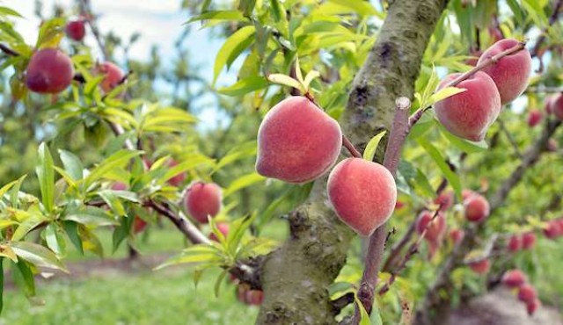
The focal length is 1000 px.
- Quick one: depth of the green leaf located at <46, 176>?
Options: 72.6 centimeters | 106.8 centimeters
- 106.8 centimeters
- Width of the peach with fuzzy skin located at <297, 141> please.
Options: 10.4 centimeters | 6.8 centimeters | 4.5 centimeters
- 6.8 centimeters
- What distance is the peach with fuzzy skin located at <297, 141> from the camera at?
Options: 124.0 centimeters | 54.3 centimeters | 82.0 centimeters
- 82.0 centimeters
